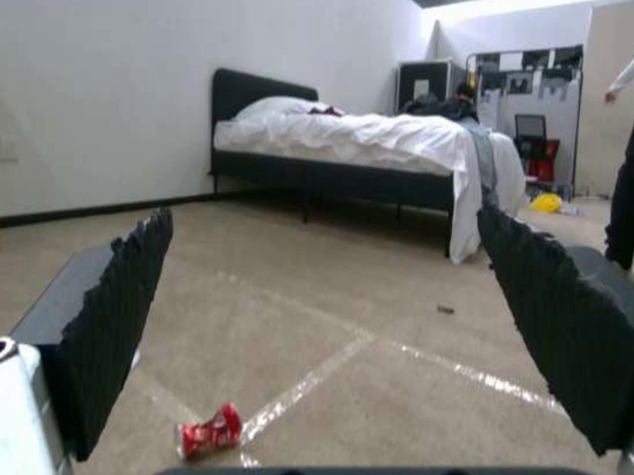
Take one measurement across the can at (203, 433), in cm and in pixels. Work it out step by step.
True span ≈ 12.0 cm
Edges: (178, 442), (241, 421)
Apparent span = √((241 - 178)² + (442 - 421)²) = 66 px
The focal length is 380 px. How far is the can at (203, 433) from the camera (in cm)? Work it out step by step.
Depth = focal length · true span / apparent span = 380 · 12.0 / 66 = 69.1 cm
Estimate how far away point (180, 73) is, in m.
2.86
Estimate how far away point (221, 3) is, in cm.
309.9
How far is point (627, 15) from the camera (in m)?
4.38
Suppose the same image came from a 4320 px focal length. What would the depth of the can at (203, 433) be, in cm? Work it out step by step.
Depth = focal length · true span / apparent span = 4320 · 12.0 / 66 = 785.5 cm
